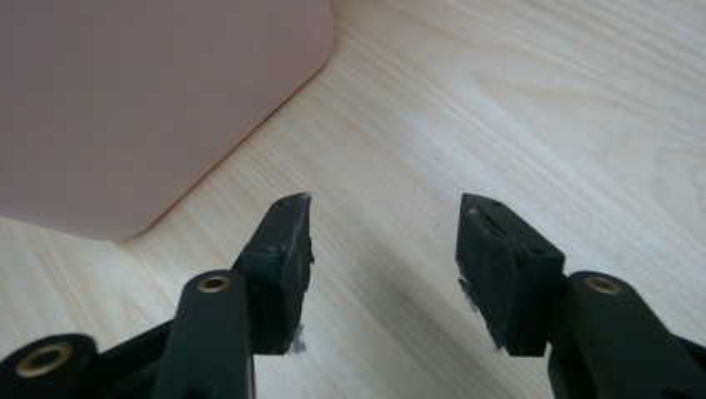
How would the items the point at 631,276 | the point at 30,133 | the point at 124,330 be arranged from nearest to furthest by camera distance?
the point at 30,133
the point at 631,276
the point at 124,330

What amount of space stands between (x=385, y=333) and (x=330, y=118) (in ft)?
0.314

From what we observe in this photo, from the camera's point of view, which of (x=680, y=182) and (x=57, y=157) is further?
(x=680, y=182)

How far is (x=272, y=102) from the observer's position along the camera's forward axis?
164 mm

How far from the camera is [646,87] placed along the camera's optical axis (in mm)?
150

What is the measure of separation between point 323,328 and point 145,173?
91 millimetres

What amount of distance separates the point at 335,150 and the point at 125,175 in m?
0.083

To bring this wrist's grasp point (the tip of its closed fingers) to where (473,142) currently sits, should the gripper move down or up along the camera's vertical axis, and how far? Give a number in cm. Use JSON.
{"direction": "up", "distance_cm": 3.3}

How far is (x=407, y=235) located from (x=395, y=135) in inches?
1.79

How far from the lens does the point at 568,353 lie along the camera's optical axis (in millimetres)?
65

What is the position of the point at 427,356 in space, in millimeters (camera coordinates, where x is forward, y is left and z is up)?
(128, -27, -55)

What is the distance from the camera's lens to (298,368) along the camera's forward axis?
0.133 meters

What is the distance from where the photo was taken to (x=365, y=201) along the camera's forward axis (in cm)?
15.1

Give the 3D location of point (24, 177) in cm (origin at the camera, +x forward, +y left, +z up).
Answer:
(10.7, 9.8, 0.7)

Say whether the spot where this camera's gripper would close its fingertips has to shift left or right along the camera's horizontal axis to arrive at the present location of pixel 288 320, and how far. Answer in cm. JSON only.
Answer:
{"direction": "left", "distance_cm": 2.2}

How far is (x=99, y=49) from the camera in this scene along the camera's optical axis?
0.099 m

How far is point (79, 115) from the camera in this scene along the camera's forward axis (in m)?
0.107

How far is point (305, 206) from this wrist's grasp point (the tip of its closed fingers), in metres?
0.028

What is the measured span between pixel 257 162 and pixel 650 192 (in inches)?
6.28

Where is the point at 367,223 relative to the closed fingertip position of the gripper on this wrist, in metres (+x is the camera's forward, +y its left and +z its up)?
(0.035, 0.003, -0.001)

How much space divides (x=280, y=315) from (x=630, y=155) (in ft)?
0.484

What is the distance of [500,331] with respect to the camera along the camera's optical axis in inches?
3.12

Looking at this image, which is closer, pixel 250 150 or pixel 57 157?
pixel 57 157

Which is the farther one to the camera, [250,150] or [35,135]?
[250,150]

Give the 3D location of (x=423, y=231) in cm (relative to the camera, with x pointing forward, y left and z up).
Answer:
(14.3, -2.9, -1.2)

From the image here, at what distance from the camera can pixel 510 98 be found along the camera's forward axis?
0.157 m

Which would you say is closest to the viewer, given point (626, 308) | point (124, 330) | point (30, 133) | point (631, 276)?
point (626, 308)
